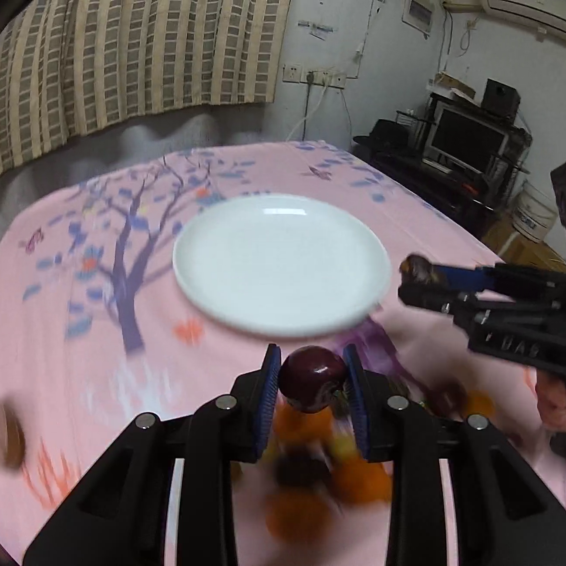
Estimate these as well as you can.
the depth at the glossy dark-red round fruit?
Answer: 10 centimeters
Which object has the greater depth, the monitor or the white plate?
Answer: the monitor
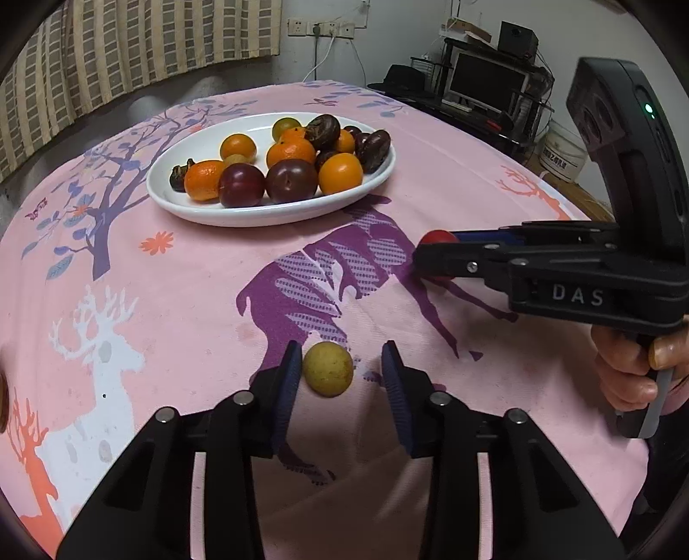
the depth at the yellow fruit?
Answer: 12 centimeters
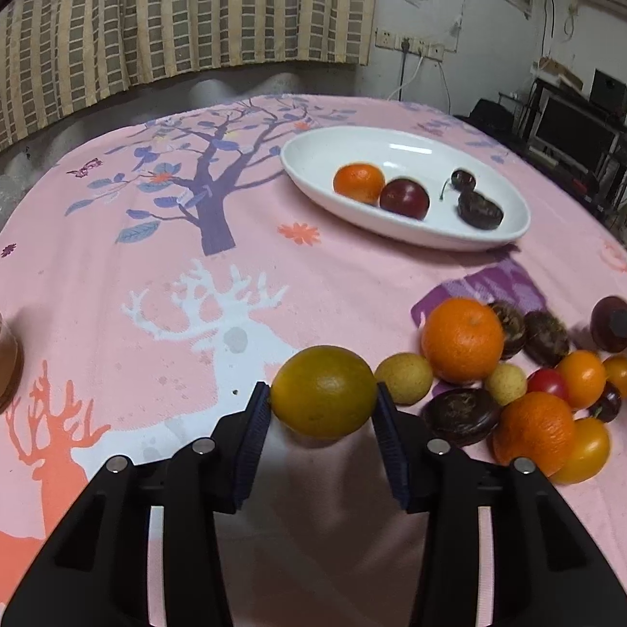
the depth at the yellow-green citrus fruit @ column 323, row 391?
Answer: 10 centimeters
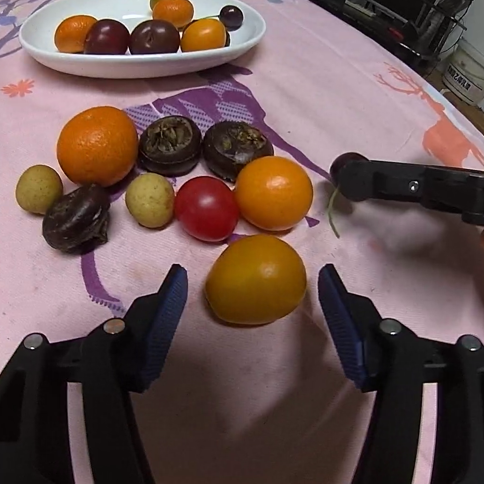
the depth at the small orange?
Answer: 10 centimeters
